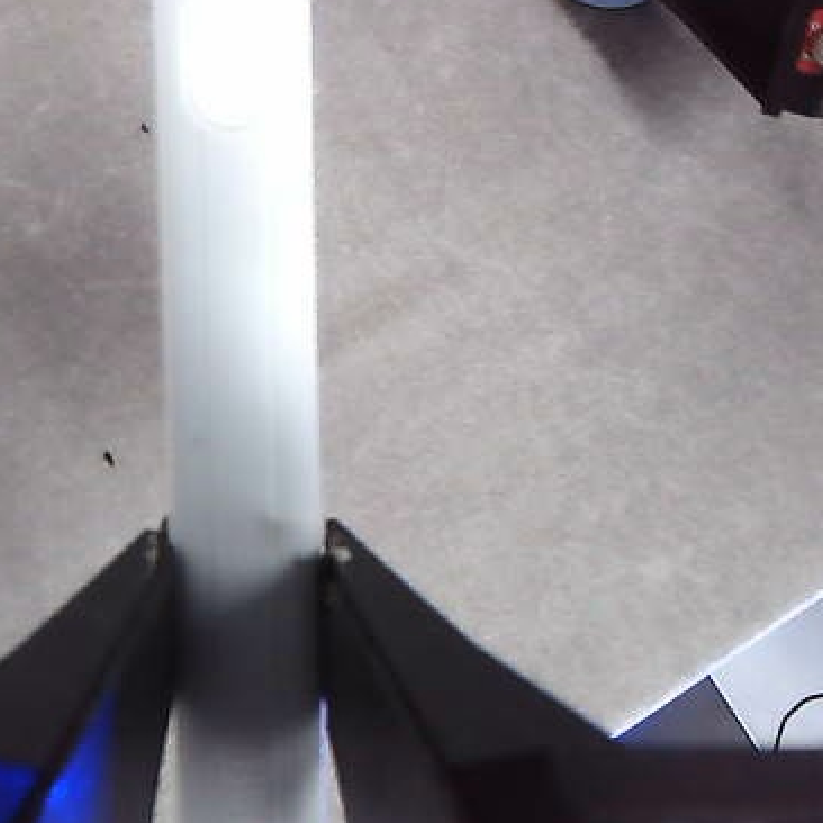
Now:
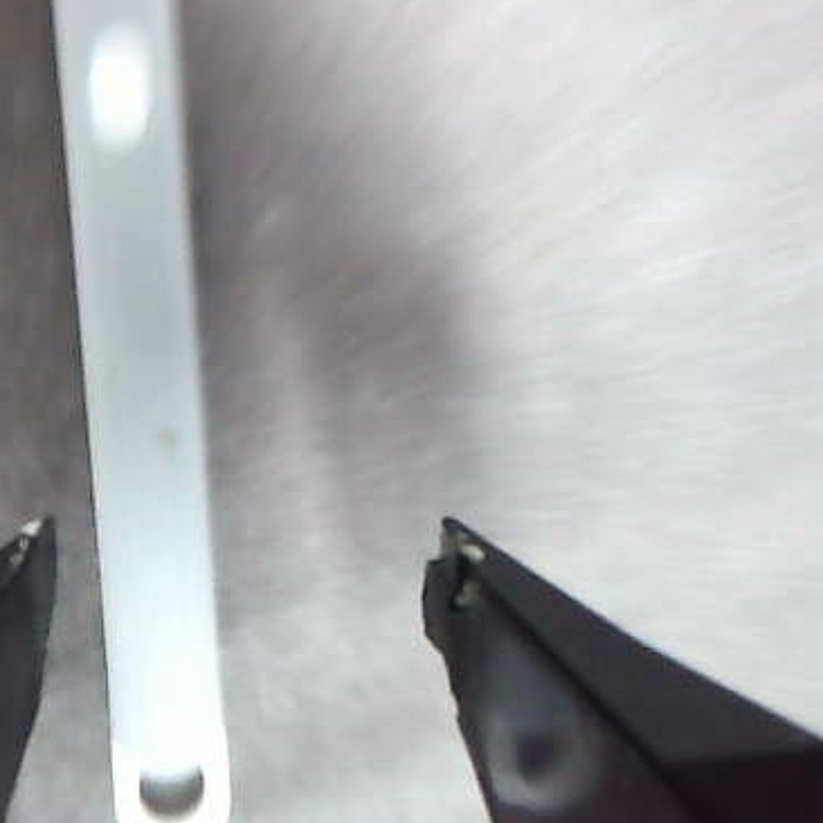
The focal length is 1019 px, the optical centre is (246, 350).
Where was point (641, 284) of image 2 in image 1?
[441, 81]
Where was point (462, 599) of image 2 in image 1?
on the gripper
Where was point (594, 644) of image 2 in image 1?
on the gripper
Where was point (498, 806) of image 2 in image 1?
on the gripper
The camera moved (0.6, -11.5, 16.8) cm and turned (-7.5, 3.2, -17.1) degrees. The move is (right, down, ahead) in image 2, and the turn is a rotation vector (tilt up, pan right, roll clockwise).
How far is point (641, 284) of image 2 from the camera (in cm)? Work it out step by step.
Match in image 1: (441, 81)
Lens distortion: small
Without the rotation = (441, 81) rotated by (7.5, -3.2, 17.1) degrees = (482, 3)
Shift in y = 3 - 284 = -281 px
Pixels from centre = 3 - 350 = -347 px
Depth = (focal length × move down - pixels from centre × move ahead) / shift = (1019 × (-11.5) - (-347) × 16.8) / (-281) = (-11718.5 - (-5829.6)) / (-281) = -5888.9 / (-281) = 21.0 cm
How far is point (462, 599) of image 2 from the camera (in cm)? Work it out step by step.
Match in image 1: it moves with the camera, so can't triangulate
Estimated depth ≈ 11.6 cm
